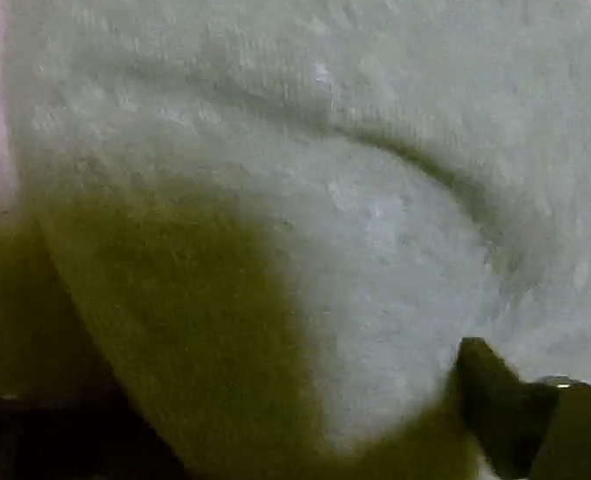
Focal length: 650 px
What's the camera's distance to pixel column 46, row 200?
14.0 cm
Tell me the distance from the viewpoint to pixel column 6, row 430.
8.4 cm
Estimate depth: pixel column 26, row 355.
14.3 cm
is pixel column 53, row 167 further away than 30 cm from cam
Return a boolean.
false
what depth is pixel column 3, row 266 at
14.6 cm
From this vantage point, how far off is pixel column 49, row 346?
14.6 cm
